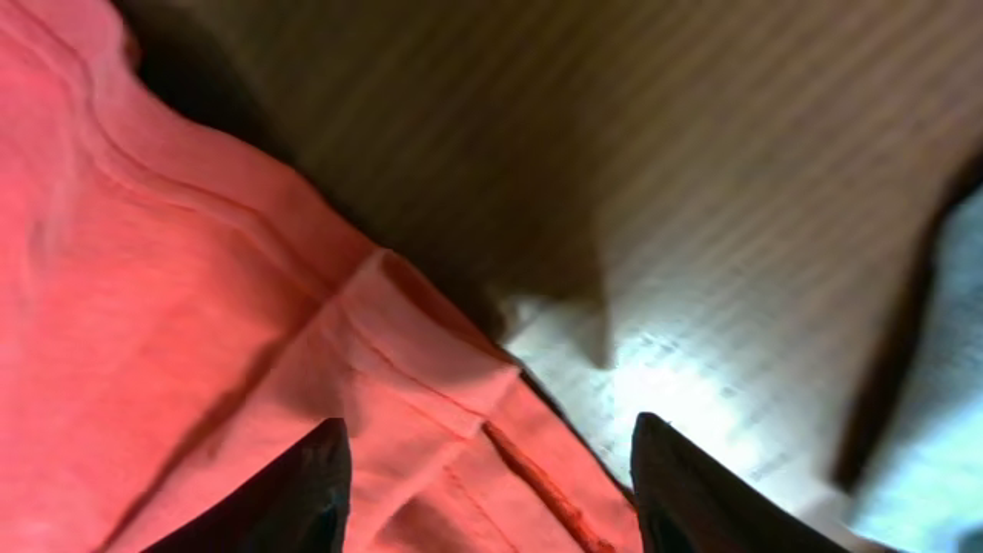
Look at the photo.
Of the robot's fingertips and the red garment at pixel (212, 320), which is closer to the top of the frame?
the red garment at pixel (212, 320)
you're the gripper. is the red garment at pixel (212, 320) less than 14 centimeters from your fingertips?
yes
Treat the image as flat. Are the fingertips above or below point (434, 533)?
above
